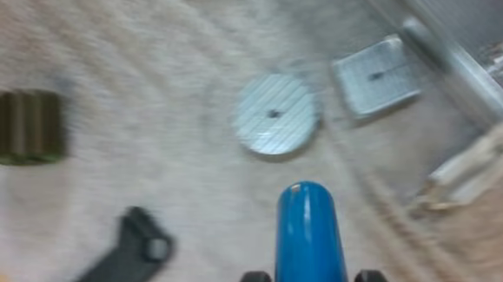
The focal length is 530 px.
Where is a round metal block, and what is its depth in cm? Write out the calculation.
Location: (276, 114)
Edges: (236, 114), (318, 114)
Apparent size = 318 - 236 = 82 px
Actual size ≈ 4.9 cm
Depth = focal length × actual size / apparent size = 530 × 4.9 / 82 = 31.7 cm
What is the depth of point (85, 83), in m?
0.35
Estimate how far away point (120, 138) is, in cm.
34.6
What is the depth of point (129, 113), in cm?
34.8
